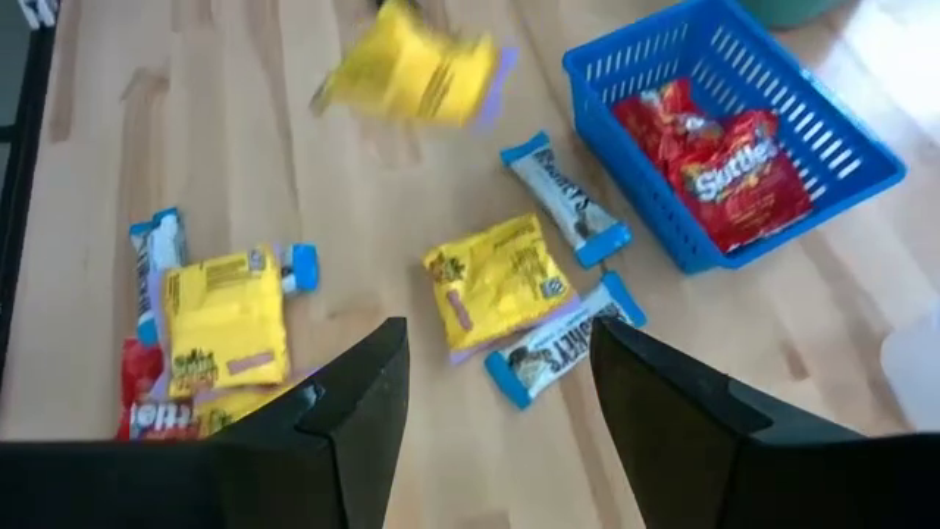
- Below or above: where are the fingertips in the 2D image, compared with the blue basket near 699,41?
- below
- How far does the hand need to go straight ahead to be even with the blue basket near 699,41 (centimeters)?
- 24.1 cm
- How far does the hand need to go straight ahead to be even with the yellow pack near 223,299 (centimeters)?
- 14.2 cm
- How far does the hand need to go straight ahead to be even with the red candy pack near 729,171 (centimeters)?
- 16.8 cm
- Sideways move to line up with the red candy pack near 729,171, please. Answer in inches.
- right 5.3 in
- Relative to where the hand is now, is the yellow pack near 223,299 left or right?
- left
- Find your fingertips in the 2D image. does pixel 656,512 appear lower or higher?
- lower
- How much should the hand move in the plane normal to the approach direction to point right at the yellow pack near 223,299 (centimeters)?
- left 14.4 cm; down 5.6 cm
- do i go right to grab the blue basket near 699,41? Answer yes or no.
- yes
